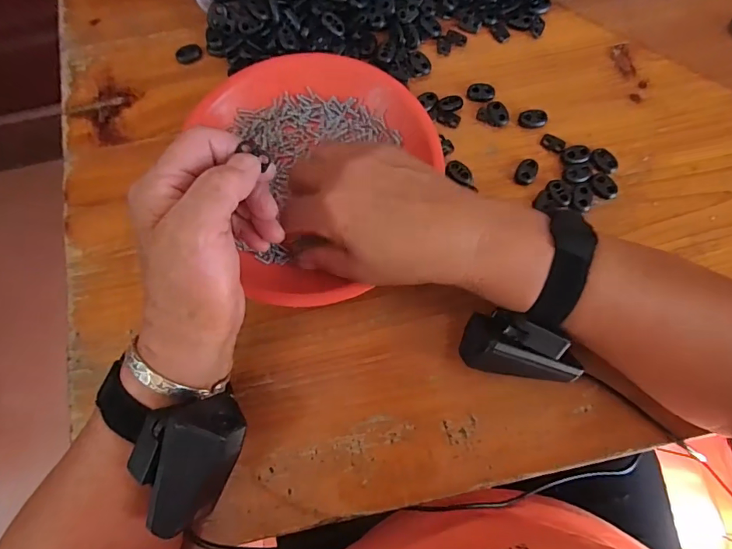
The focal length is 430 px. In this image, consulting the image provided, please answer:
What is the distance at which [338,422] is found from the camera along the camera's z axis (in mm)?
297

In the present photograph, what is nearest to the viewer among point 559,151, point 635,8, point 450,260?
point 450,260

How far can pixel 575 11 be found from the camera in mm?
379

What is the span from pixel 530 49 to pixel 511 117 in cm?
7.3

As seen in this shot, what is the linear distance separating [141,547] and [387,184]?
0.24m

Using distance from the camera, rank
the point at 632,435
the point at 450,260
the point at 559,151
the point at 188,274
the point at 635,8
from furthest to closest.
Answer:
1. the point at 635,8
2. the point at 559,151
3. the point at 632,435
4. the point at 450,260
5. the point at 188,274

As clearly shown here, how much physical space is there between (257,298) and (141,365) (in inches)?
4.00

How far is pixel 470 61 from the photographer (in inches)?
14.34

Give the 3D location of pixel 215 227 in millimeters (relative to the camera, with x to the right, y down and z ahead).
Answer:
(-70, -22, 201)

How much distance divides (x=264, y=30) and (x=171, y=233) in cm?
23.8

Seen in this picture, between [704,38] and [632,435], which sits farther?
[704,38]

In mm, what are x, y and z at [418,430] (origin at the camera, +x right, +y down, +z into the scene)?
(35, 106, 293)

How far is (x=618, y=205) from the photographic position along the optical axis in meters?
0.32

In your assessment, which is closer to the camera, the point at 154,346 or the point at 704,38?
the point at 154,346

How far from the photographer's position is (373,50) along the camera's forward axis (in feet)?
1.19

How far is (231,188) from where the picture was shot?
8.19 inches

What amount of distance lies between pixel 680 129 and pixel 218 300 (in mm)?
372

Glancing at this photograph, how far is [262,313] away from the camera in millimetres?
306

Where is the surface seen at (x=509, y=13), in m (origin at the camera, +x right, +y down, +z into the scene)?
(0.121, -0.221, 0.366)

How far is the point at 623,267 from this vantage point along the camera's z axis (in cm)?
23.2

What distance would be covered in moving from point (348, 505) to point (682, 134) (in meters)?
0.38

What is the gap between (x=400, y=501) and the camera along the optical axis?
0.28 m
